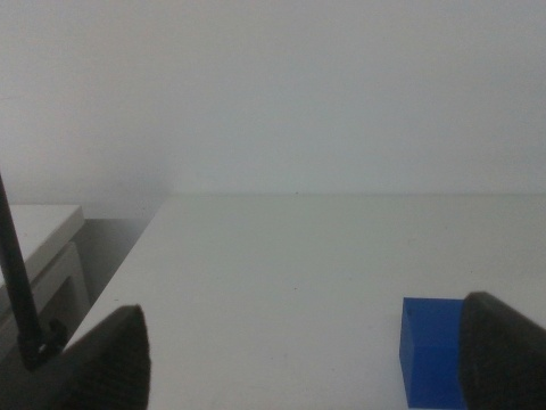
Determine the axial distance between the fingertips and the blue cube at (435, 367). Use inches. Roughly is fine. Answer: 6 inches or so.
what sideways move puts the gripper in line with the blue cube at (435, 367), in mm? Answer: Just about 82 millimeters to the right.
